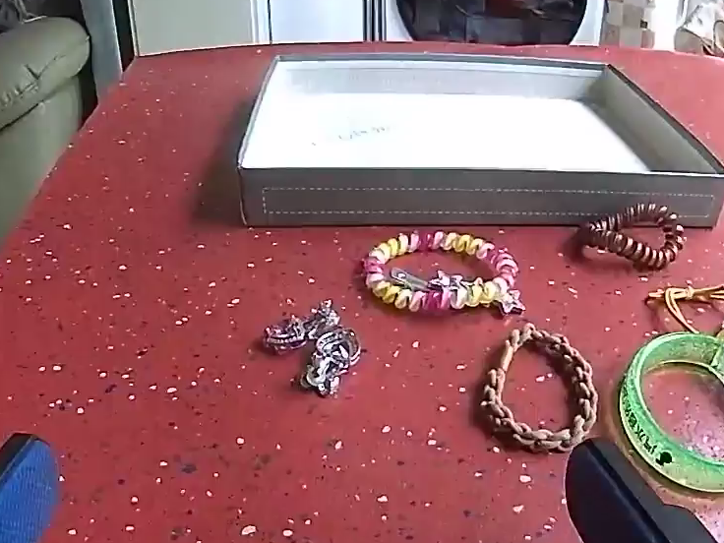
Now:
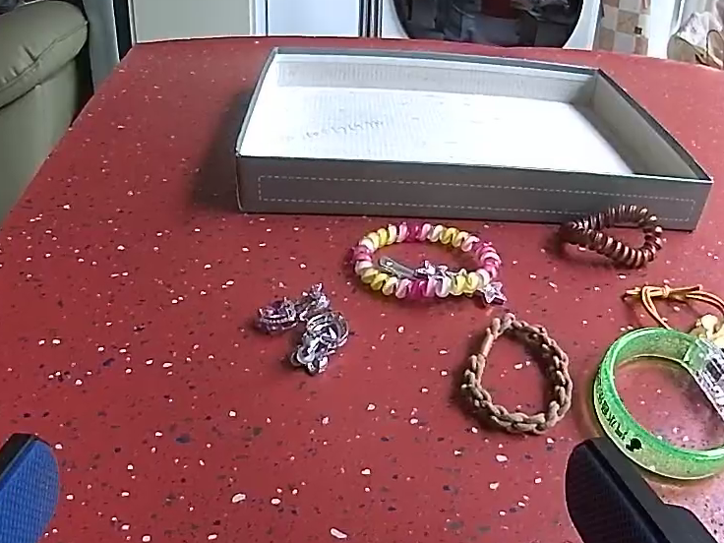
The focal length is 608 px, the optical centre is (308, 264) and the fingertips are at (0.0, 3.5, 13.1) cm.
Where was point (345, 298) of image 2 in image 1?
[356, 313]
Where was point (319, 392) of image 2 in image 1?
[331, 416]
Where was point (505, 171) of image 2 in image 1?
[517, 174]
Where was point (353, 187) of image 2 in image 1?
[361, 196]
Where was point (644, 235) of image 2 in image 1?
[665, 234]
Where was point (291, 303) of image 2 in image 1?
[300, 321]
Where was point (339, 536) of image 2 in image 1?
out of view
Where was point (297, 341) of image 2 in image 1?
[307, 362]
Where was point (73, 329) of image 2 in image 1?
[74, 354]
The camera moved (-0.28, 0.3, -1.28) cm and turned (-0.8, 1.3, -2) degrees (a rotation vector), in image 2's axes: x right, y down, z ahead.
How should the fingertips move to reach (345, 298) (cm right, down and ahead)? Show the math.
In image 1: (356, 313)
Lens distortion: small
Without the rotation = (356, 313) rotated by (0.8, -1.3, 2) degrees = (341, 306)
Parallax in y = 306 − 298 = 8 px, too small to triangulate
Depth by eye ≈ 28.4 cm
Right of the camera = (x − centre x) × depth / focal length = (345 − 308) × 28.4 / 608 = 1.7 cm
Down from the camera = (y − centre y) × depth / focal length = (298 − 264) × 28.4 / 608 = 1.6 cm
Offset = (right, down, depth) − fingertips = (1.7, 1.6, 28.4) − (0.0, 3.5, 13.1) = (1.7, -1.9, 15.3) cm
Between the fingers? no
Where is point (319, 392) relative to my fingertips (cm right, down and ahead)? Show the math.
In image 1: (331, 416)
Lens distortion: too large to triangulate
Depth by eye ≈ 23.7 cm
Right of the camera = (x − centre x) × depth / focal length = (319 − 308) × 23.7 / 608 = 0.4 cm
Down from the camera = (y − centre y) × depth / focal length = (392 − 264) × 23.7 / 608 = 5.0 cm
Offset = (right, down, depth) − fingertips = (0.4, 5.0, 23.7) − (0.0, 3.5, 13.1) = (0.4, 1.5, 10.6) cm
Between the fingers? no
